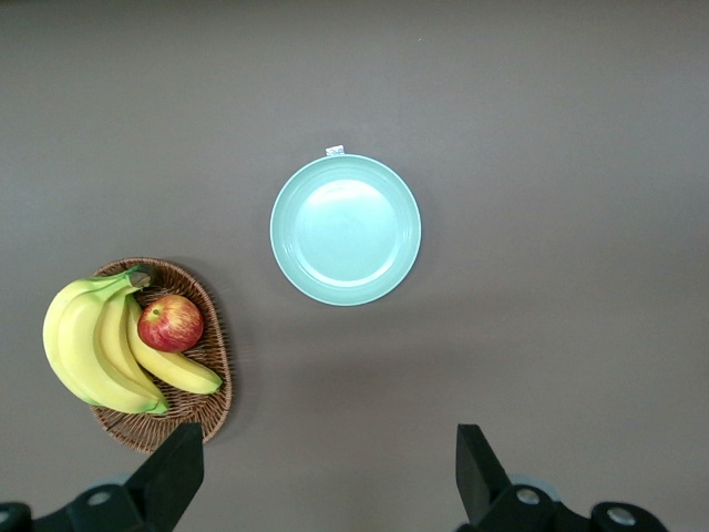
> What gripper opening do I need for the apple at (171,324)? (in mm)
72 millimetres
> How wide is the plate at (346,221) from the gripper's point of view? (in mm)
196 millimetres
> In this picture, how far from the camera is the plate at (346,221)? (in mm)
577 millimetres
